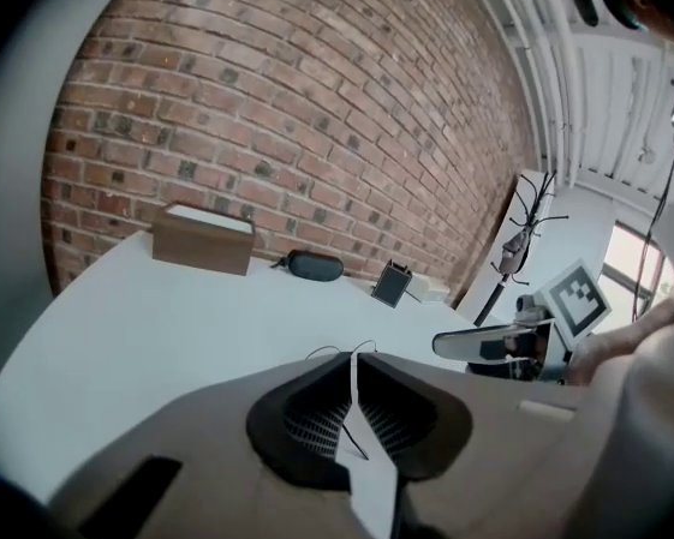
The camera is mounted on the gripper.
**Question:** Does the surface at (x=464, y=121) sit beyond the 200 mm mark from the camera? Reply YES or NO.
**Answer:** YES

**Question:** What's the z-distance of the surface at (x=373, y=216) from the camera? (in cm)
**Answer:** Around 60.4 cm

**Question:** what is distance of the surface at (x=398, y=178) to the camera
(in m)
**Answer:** Around 0.573 m

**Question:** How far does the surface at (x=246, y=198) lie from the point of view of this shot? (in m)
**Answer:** Around 0.416 m

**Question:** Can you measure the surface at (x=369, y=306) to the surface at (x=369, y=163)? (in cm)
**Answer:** Around 43.3 cm

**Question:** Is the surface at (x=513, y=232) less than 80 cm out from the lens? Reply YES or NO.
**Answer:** NO

